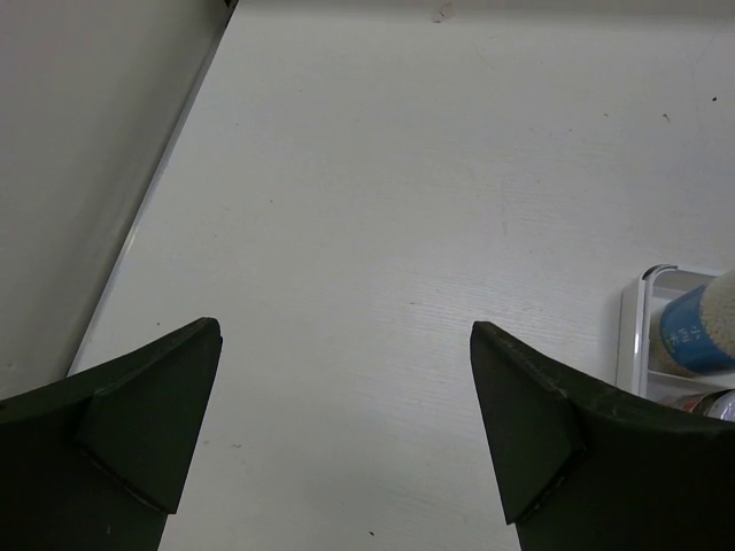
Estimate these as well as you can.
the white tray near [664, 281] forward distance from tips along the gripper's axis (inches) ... 5.7
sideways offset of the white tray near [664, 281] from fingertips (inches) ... right by 9.8
